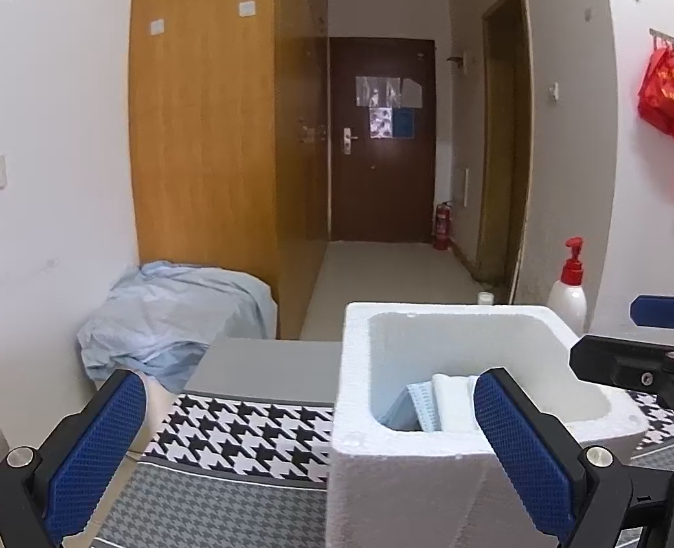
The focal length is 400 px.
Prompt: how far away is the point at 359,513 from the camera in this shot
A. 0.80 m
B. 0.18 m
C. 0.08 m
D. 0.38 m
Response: B.

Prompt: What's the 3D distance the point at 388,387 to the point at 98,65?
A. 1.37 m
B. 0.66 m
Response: A.

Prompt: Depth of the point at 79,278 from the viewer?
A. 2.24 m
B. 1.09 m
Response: B.

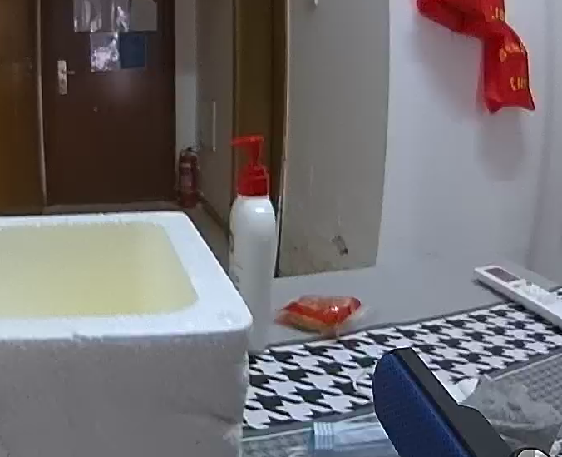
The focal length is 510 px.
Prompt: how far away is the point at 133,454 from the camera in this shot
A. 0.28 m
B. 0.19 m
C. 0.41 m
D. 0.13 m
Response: B.

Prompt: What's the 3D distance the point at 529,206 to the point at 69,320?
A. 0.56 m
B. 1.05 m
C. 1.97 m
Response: C.

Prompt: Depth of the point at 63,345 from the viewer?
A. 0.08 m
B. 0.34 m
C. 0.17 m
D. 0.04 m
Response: C.

